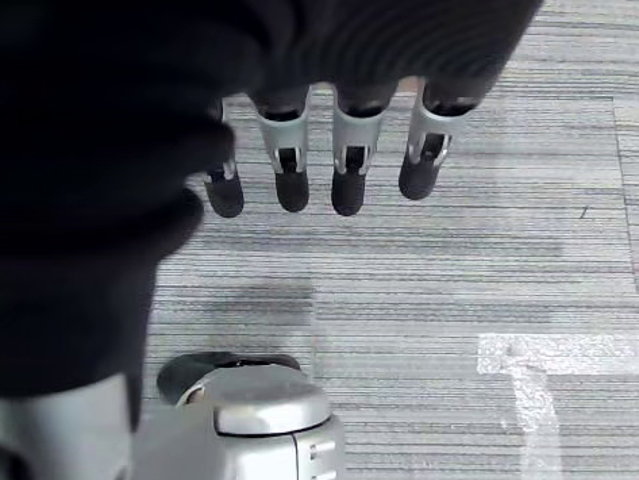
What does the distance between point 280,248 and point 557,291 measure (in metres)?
0.394

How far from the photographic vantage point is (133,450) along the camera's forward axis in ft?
0.551

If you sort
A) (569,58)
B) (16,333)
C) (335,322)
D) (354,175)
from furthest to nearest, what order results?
(569,58), (335,322), (354,175), (16,333)

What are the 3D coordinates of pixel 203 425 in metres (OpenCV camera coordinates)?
(-0.060, 0.096, 0.212)

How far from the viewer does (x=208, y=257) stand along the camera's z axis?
58.8 cm

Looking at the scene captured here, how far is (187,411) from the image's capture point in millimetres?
224

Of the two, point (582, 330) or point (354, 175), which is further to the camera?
point (582, 330)

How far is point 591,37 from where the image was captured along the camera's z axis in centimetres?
71.7

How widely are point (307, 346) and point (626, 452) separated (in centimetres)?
41.6

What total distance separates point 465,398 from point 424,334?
0.094 meters

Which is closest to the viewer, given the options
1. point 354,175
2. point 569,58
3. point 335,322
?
point 354,175

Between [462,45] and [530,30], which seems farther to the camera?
[530,30]

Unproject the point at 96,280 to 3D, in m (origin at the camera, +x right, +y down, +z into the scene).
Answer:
(-0.043, 0.008, 0.080)

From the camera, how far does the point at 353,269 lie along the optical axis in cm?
60.1

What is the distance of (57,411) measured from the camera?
8.2 cm

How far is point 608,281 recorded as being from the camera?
62.9cm

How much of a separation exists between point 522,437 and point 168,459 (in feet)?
1.683

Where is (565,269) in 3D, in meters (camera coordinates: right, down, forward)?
(0.347, 0.044, 0.630)

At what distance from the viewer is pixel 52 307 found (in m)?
0.077

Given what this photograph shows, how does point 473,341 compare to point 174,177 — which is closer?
point 174,177

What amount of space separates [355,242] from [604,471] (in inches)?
16.54

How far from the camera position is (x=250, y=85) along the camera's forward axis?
0.080 m

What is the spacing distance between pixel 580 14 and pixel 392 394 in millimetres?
662
